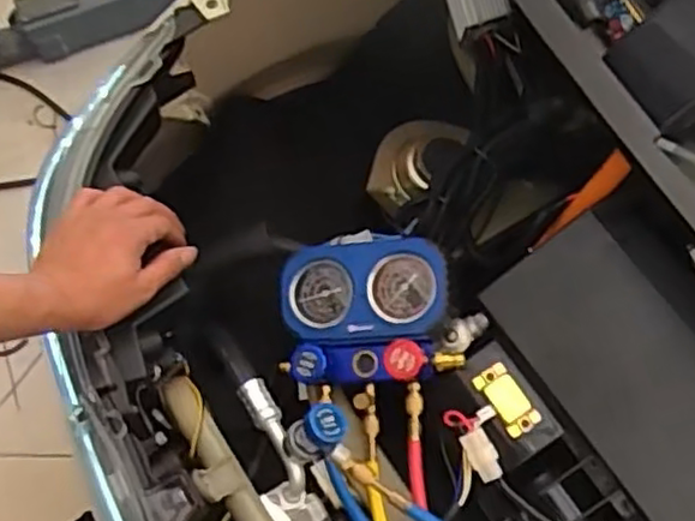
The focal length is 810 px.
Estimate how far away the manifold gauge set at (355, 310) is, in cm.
70.8
